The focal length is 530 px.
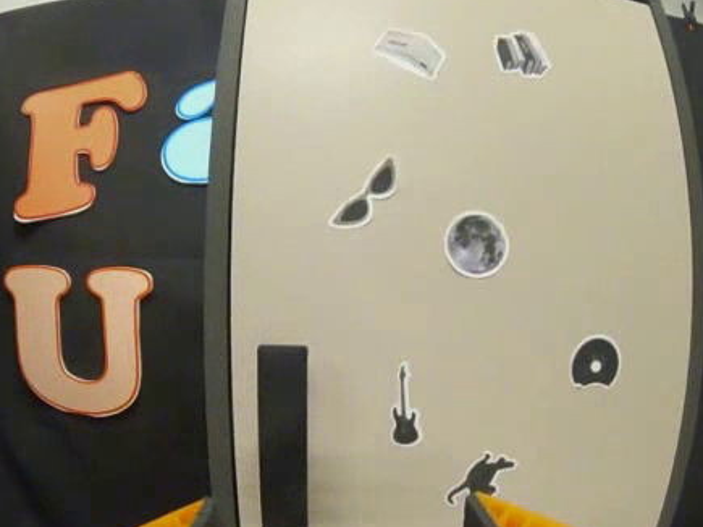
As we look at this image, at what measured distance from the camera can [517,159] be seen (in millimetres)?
346

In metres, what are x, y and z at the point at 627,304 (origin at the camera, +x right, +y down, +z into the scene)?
(0.200, 0.032, 0.346)

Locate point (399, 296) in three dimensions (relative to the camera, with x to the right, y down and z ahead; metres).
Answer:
(0.030, 0.024, 0.330)

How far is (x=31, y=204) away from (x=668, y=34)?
3.193 feet

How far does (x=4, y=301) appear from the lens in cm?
80.5

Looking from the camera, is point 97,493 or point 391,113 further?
point 97,493

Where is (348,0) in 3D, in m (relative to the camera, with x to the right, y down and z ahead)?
(-0.001, -0.221, 0.344)

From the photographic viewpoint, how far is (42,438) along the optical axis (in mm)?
781

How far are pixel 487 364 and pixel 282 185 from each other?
0.613 ft

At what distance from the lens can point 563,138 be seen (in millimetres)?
351

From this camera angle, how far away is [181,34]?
885 millimetres

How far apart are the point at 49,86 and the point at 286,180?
0.833 meters

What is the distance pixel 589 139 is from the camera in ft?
1.158

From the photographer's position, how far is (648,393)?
13.51 inches

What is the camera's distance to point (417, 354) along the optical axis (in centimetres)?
32.8

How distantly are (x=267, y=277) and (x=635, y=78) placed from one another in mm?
340

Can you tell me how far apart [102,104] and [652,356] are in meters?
0.944

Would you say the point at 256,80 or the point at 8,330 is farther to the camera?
the point at 8,330

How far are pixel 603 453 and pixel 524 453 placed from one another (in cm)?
6.8

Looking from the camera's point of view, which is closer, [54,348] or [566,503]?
[566,503]

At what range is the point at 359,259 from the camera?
0.329 meters
